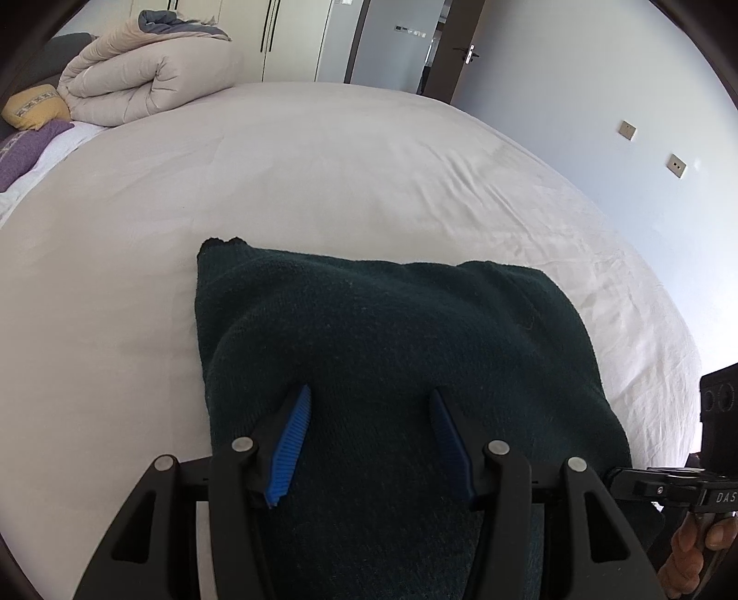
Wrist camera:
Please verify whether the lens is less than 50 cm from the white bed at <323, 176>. Yes
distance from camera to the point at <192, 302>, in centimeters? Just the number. 15.8
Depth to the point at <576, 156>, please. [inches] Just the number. 41.3
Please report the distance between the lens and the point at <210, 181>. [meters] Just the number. 0.256
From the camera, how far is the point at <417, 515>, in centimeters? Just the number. 8.3
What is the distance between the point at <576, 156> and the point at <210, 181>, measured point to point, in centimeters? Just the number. 173.4
